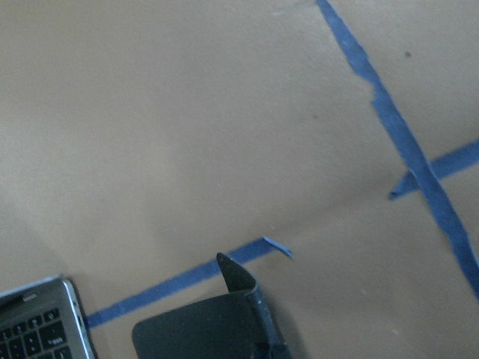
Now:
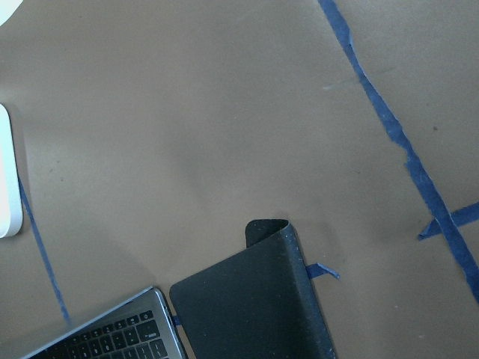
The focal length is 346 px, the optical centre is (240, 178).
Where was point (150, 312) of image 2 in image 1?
[56, 310]
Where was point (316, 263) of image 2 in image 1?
[262, 237]
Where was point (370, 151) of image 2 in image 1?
[329, 89]
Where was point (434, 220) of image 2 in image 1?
[409, 172]
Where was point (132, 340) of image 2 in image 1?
[32, 349]
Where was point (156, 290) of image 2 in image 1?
[64, 281]
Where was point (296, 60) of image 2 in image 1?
out of view
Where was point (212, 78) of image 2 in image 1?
[142, 13]
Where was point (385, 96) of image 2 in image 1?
[348, 19]
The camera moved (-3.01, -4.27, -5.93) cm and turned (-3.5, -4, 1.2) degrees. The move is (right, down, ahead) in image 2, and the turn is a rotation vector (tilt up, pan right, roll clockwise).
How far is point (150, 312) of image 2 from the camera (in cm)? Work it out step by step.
In image 1: (56, 310)
Lens distortion: small
With the camera's turn undone = (56, 310) rotated by (3.5, 4, -1.2) degrees = (92, 286)
Disparity in x = 92 - 150 = -58 px
Pixels from centre = 92 - 240 = -148 px
Depth = (focal length * move right - pixels from centre * move ahead) / disparity = (346 * (-3.01) - (-148) * (-5.93)) / (-58) = (-1041.46 - 877.64) / (-58) = -1919.1 / (-58) = 33.1 cm
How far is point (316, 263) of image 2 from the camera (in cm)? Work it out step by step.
In image 1: (262, 237)
Lens distortion: small
With the camera's turn undone = (262, 237) rotated by (3.5, 4, -1.2) degrees = (287, 215)
Disparity in y = 215 - 263 = -48 px
Pixels from centre = 215 - 178 = 37 px
Depth = (focal length * move down - pixels from centre * move ahead) / disparity = (346 * (-4.27) - 37 * (-5.93)) / (-48) = (-1477.42 - (-219.41)) / (-48) = -1258.01 / (-48) = 26.2 cm
